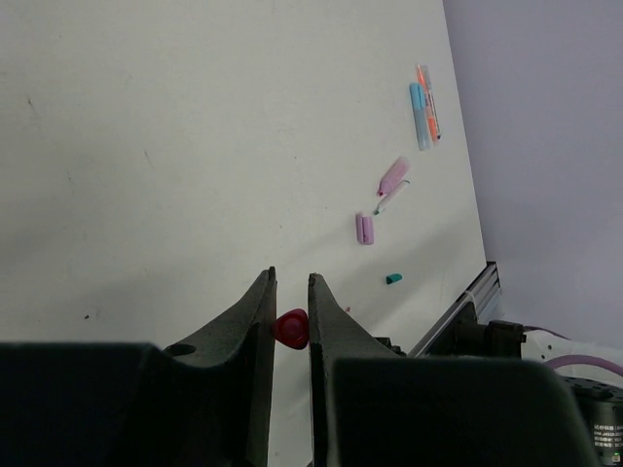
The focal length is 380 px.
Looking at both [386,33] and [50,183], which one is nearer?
[50,183]

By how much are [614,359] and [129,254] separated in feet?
2.016

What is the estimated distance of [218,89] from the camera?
1.263 feet

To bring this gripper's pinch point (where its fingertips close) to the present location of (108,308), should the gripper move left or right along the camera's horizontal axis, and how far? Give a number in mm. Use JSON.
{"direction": "left", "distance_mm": 155}

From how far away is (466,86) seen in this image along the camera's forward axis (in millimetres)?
856

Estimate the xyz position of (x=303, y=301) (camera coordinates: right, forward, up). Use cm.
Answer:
(-0.8, 45.7, -7.8)

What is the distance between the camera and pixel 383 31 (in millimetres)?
618

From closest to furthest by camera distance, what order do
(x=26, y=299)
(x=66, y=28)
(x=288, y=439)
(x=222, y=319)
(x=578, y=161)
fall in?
1. (x=222, y=319)
2. (x=26, y=299)
3. (x=66, y=28)
4. (x=288, y=439)
5. (x=578, y=161)

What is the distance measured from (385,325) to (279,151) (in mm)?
315

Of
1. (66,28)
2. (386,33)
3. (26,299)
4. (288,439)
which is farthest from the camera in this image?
(386,33)

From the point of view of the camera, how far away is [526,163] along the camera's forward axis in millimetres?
829

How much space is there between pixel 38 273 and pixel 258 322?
0.251 metres

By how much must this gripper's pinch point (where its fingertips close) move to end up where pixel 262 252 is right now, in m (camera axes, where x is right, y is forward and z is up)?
(-0.046, 0.267, 0.000)

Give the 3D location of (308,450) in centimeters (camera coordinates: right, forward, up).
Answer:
(-0.2, 45.4, -25.8)

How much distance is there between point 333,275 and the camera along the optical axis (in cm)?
50.0

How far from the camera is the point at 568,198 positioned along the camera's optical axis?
79.7 cm

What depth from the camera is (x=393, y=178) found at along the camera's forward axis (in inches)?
23.91

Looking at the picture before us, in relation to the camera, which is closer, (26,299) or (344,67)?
(26,299)

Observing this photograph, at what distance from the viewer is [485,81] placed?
0.829 metres

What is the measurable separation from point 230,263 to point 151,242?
84 mm

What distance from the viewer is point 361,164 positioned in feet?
1.823

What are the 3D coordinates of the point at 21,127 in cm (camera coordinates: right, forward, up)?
(-20.3, 26.5, 7.6)

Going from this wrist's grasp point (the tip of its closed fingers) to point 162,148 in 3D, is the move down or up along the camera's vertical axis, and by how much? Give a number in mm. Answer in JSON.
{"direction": "up", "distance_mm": 96}

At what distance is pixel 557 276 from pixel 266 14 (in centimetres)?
82.3

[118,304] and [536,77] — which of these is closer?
[118,304]

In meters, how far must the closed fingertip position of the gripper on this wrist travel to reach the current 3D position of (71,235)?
0.221

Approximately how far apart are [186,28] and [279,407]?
40.5 cm
